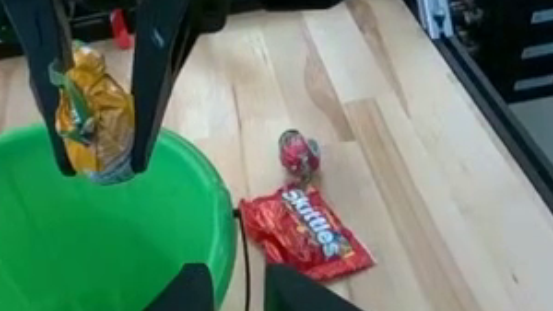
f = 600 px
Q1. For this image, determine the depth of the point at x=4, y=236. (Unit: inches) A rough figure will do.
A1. 12 inches.

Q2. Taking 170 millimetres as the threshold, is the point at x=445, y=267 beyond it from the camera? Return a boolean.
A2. True

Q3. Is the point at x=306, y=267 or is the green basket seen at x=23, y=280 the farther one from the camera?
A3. The point at x=306, y=267.

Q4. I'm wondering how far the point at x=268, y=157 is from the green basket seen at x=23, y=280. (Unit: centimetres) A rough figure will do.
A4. 21 centimetres.

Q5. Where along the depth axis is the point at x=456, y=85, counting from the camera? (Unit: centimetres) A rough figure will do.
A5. 50 centimetres.

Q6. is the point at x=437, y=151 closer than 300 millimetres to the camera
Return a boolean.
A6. False

